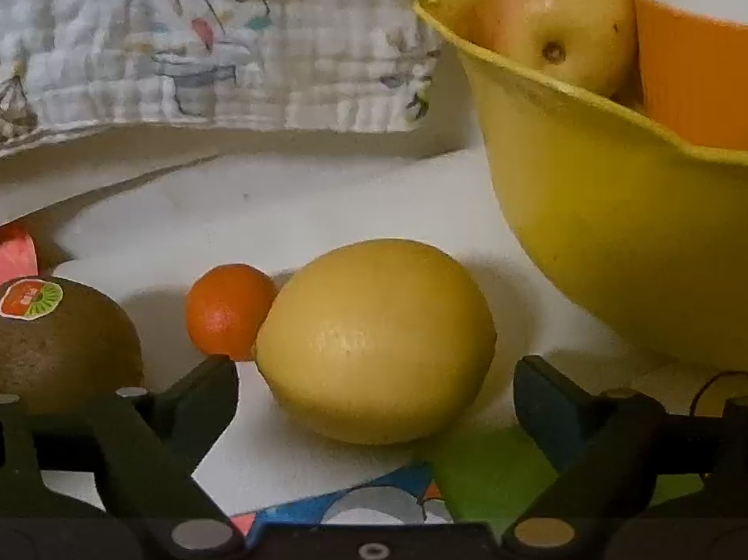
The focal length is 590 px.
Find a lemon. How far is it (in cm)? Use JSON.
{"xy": [376, 340], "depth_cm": 13.9}
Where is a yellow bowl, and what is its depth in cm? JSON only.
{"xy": [720, 258], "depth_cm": 10.9}
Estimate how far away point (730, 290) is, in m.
0.115
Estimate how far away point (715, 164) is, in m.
0.089
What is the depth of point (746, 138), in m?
0.129
